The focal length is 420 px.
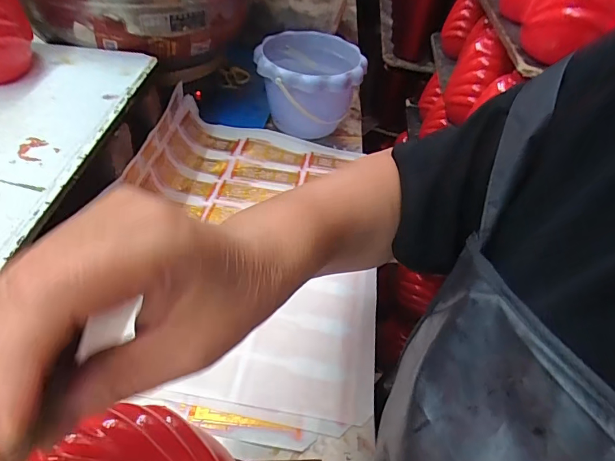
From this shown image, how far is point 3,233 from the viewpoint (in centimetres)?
30.2

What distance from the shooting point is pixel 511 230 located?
0.23 m

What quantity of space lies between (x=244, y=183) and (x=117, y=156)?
18.1 centimetres

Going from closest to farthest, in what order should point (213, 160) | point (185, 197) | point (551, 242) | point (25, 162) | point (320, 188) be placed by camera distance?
1. point (551, 242)
2. point (320, 188)
3. point (25, 162)
4. point (185, 197)
5. point (213, 160)

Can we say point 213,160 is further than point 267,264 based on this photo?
Yes

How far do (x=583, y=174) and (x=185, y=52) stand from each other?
0.49 m

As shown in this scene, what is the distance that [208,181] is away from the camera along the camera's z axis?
1.868ft

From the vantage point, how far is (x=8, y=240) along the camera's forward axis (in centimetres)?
29.7

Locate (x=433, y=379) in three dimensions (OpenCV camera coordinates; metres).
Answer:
(0.069, 0.082, 0.233)

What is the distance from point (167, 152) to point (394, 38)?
109.2 cm

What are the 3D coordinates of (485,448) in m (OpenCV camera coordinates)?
(0.084, 0.103, 0.199)

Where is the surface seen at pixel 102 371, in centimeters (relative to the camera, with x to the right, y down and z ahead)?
(-7.1, 4.9, 14.6)

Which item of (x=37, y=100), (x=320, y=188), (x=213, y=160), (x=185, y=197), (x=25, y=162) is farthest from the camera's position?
(x=213, y=160)

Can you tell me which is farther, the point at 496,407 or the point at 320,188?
the point at 320,188

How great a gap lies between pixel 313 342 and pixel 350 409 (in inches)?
2.73

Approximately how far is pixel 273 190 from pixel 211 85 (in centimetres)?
22.0

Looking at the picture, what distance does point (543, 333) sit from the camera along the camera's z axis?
0.647 ft

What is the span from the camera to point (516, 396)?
0.20 metres

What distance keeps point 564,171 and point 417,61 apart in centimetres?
117.5

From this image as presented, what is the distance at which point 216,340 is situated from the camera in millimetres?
169

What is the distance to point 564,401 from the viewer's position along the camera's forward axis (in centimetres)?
18.2

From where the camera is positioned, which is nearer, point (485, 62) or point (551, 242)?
point (551, 242)

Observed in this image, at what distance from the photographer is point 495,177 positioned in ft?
0.80
